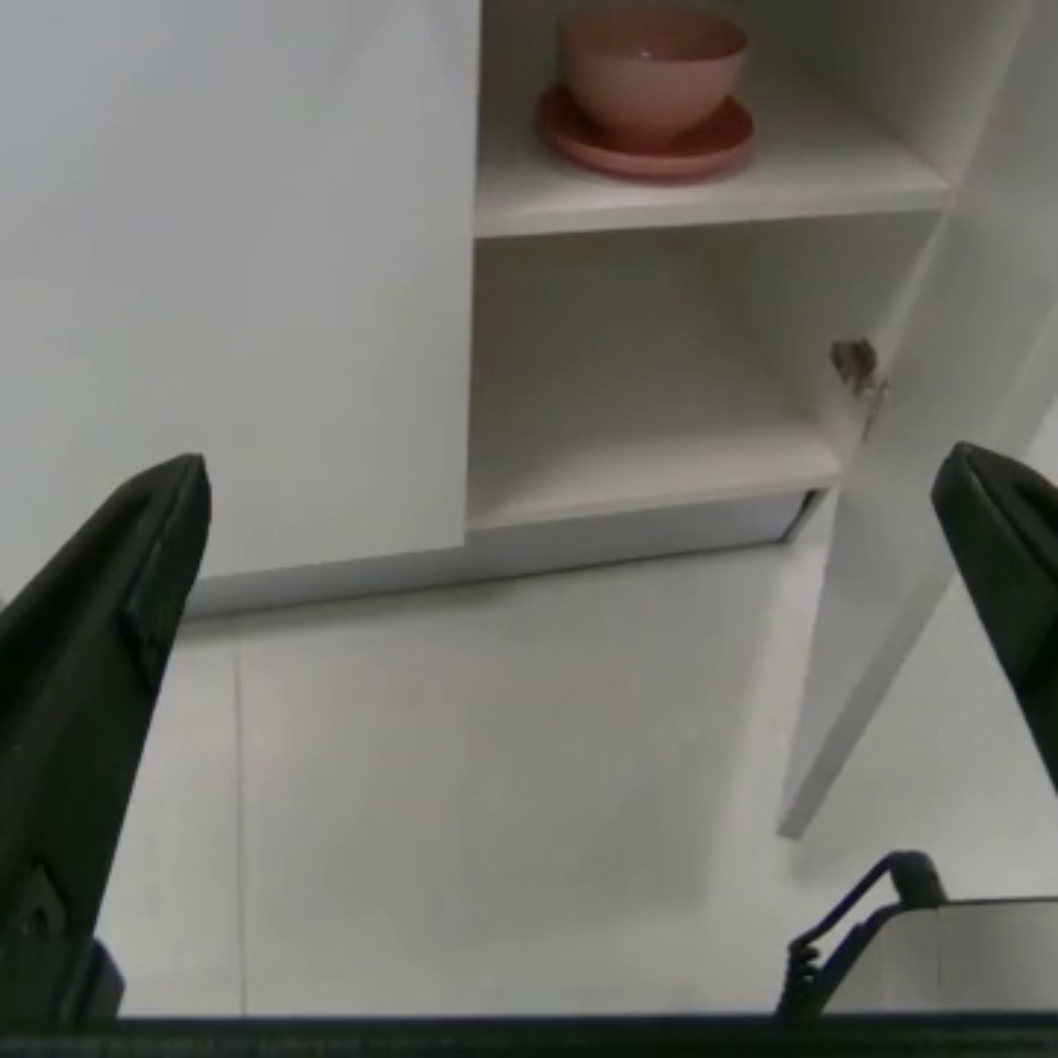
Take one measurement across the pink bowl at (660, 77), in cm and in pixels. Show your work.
Physical size ≈ 11.6 cm
Endpoints: (565, 77), (736, 77)
Apparent size = 736 − 565 = 171 px
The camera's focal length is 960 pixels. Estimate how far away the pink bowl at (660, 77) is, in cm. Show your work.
Depth = focal length × physical size / apparent size = 960 × 11.6 / 171 = 65.1 cm
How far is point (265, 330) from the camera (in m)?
0.616
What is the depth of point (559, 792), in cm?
74.1
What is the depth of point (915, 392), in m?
0.739
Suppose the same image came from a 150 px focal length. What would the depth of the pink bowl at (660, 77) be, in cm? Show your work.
Depth = focal length × physical size / apparent size = 150 × 11.6 / 171 = 10.2 cm
